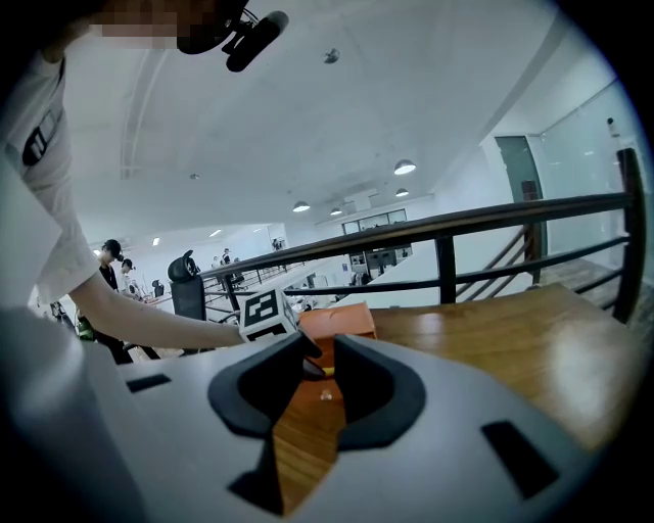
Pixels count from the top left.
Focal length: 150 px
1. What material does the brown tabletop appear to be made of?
Polished wood
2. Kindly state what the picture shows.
The picture shows a wide-angle view past a gripper's dark jaws towards an orange object and a black-and-white patterned cube, with a person's arm reaching towards them in a bright indoor space.
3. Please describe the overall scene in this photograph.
A gripper with dark jaws is positioned over a glossy brown surface, close to an orange object and a white cube bearing a black pattern. A person in a white short-sleeved top reaches in from the left. Behind them, a dark railing crosses a bright indoor space with a white ceiling, round lights and several people in the distance.
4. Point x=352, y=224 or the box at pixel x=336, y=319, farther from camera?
Point x=352, y=224.
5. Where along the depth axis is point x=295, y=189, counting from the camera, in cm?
477 centimetres.
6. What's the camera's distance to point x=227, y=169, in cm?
291 centimetres.
